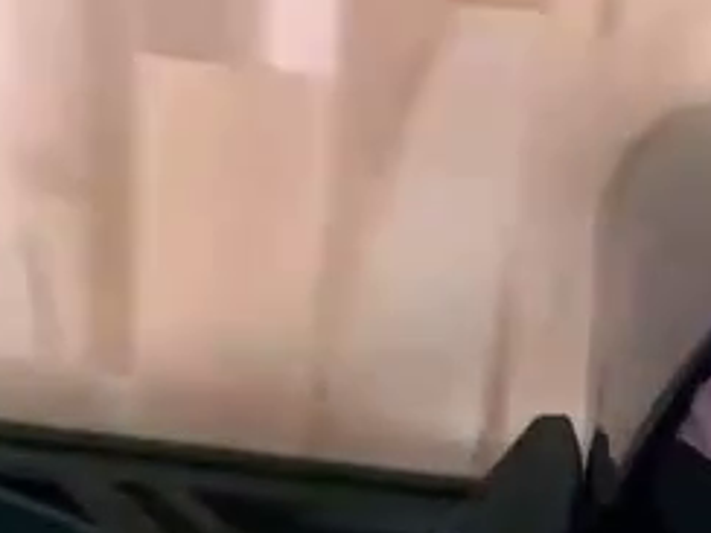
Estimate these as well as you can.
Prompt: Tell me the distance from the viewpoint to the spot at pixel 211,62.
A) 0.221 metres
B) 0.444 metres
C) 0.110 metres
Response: A

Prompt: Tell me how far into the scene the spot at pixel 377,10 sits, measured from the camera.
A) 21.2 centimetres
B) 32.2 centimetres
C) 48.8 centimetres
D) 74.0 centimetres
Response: A

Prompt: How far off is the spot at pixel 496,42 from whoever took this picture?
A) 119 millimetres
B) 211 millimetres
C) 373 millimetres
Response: B

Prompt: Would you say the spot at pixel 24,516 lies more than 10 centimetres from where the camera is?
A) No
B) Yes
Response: B

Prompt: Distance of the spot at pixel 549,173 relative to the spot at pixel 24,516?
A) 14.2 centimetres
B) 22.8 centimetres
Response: A

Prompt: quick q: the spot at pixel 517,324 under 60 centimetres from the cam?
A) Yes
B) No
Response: A

